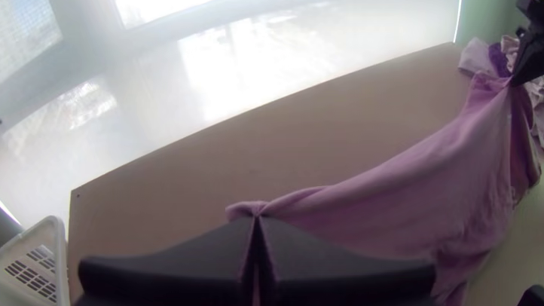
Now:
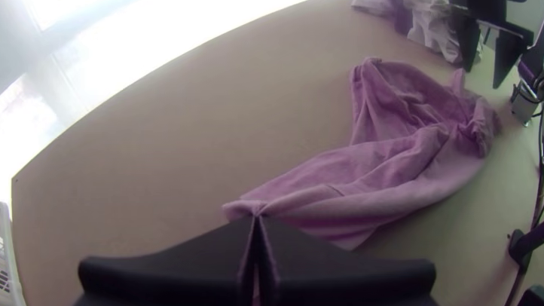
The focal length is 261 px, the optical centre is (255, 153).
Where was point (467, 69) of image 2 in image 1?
out of view
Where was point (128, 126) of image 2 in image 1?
[228, 174]
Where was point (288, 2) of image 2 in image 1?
[390, 47]
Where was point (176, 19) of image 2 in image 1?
[281, 48]
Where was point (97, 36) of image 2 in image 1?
[192, 51]
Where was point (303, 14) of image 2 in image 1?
[414, 69]
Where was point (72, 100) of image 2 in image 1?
[152, 116]
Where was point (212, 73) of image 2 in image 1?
[329, 127]
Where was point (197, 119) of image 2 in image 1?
[316, 185]
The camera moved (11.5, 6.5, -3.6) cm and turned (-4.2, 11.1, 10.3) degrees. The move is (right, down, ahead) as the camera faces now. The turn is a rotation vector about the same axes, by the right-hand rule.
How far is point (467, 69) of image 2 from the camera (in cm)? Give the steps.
In image 1: out of view, so can't triangulate
Depth by eye ≈ 43.0 cm
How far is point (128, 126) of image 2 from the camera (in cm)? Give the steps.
In image 1: (228, 174)
Lens distortion: too large to triangulate
Depth by eye ≈ 43.1 cm
